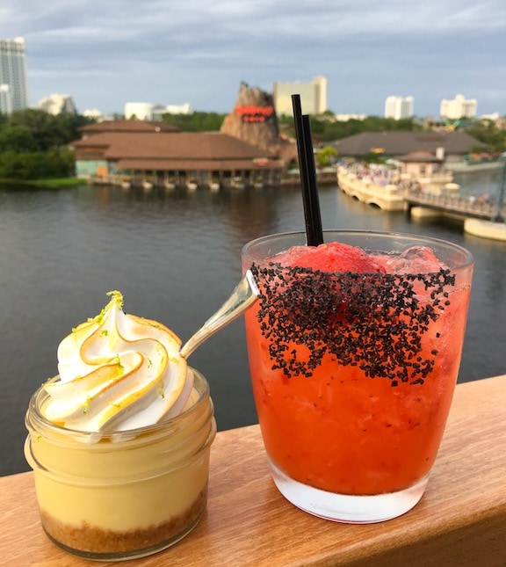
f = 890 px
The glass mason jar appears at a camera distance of 32.9 centimetres.
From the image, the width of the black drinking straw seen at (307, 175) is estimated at 0.6 centimetres.
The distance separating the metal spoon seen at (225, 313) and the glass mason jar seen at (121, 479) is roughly 7.3 centimetres.
